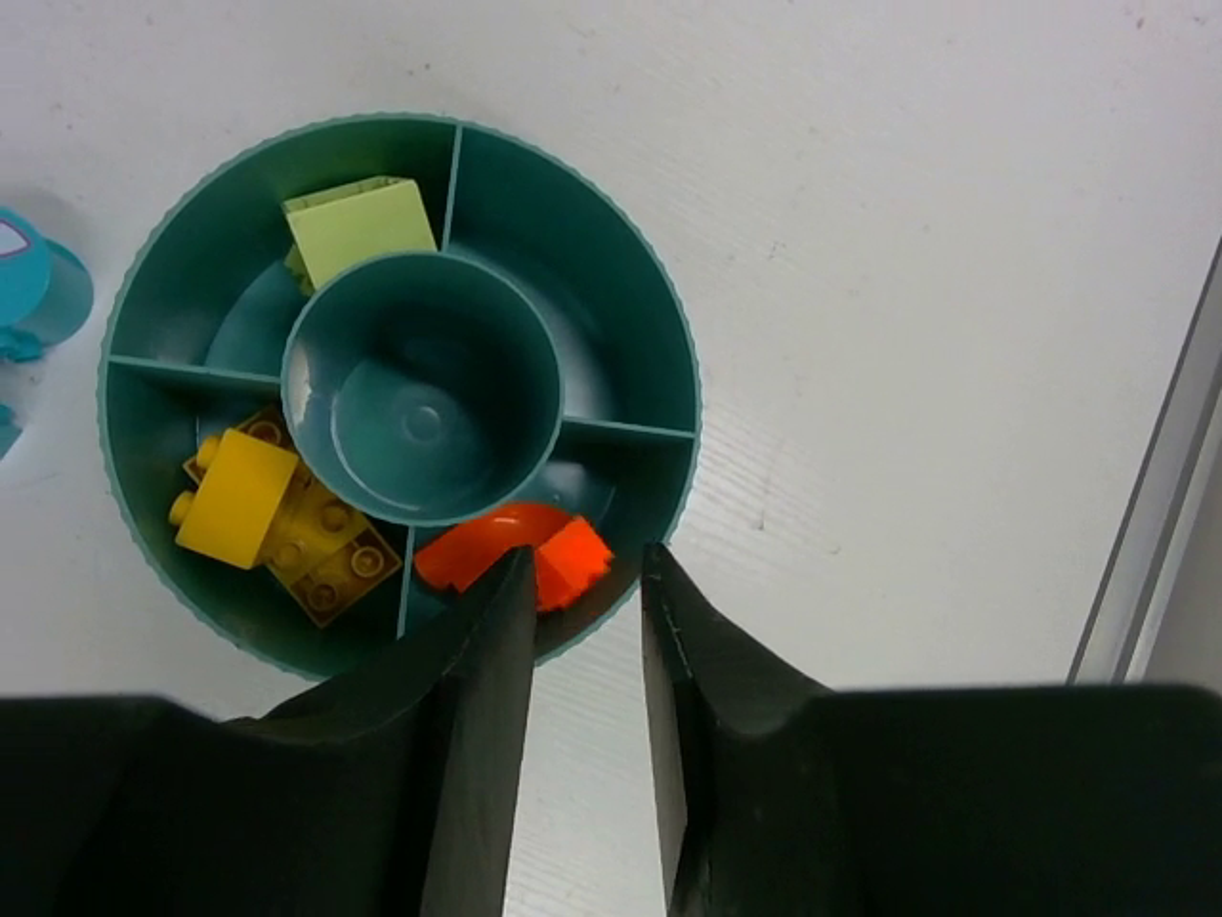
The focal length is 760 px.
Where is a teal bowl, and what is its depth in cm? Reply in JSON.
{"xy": [583, 354], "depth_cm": 26.7}
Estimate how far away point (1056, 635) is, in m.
0.358
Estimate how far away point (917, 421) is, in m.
0.341
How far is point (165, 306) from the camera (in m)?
0.194
